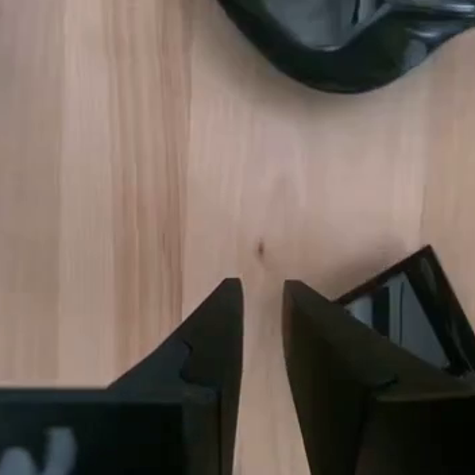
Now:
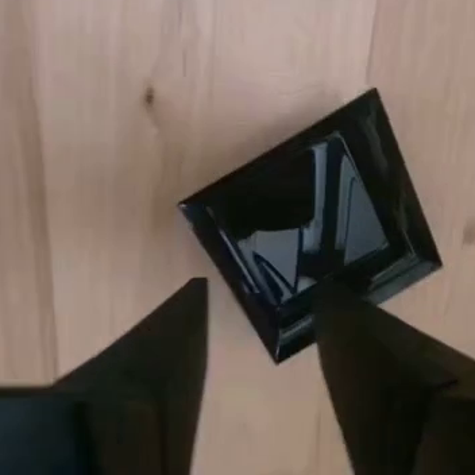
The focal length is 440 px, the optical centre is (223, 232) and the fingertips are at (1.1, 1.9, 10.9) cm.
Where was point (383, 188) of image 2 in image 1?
[441, 318]
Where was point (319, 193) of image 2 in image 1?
[393, 317]
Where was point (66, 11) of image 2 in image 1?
[207, 186]
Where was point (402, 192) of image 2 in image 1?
[453, 316]
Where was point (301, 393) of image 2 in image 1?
out of view
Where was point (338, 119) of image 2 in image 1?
[403, 264]
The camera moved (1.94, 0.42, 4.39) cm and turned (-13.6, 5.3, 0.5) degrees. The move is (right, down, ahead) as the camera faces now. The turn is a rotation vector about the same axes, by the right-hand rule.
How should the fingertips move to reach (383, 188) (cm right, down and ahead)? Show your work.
Match in image 1: (441, 318)
Lens distortion: small
Without the rotation = (441, 318) rotated by (13.6, -5.3, -0.5) degrees = (389, 210)
Shift in y = 210 - 188 = 22 px
Pixels from centre = 210 - 232 = -22 px
Depth = (focal length × move down - pixels from centre × move ahead) / shift = (440 × 0.42 - (-22) × 4.39) / 22 = (184.8 - (-96.58)) / 22 = 281.38 / 22 = 12.8 cm
Right of the camera = (x - centre x) × depth / focal length = (383 - 223) × 12.8 / 440 = 4.7 cm
Down from the camera = (y - centre y) × depth / focal length = (188 - 232) × 12.8 / 440 = -1.3 cm
Offset = (right, down, depth) - fingertips = (4.7, -1.3, 12.8) - (1.1, 1.9, 10.9) = (3.6, -3.2, 1.9) cm
Between the fingers? no
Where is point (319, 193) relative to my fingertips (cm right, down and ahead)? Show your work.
Match in image 1: (393, 317)
Lens distortion: small
Without the rotation = (393, 317) rotated by (13.6, -5.3, -0.5) degrees = (345, 209)
Shift in x = 345 - 319 = 26 px
Pixels from centre = 345 - 223 = 122 px
Depth = (focal length × move right - pixels from centre × move ahead) / shift = (440 × 1.94 - 122 × 4.39) / 26 = (853.6 - 535.58) / 26 = 318.02 / 26 = 12.2 cm
Right of the camera = (x - centre x) × depth / focal length = (319 - 223) × 12.2 / 440 = 2.7 cm
Down from the camera = (y - centre y) × depth / focal length = (193 - 232) × 12.2 / 440 = -1.1 cm
Offset = (right, down, depth) - fingertips = (2.7, -1.1, 12.2) - (1.1, 1.9, 10.9) = (1.6, -3.0, 1.3) cm
Between the fingers? no
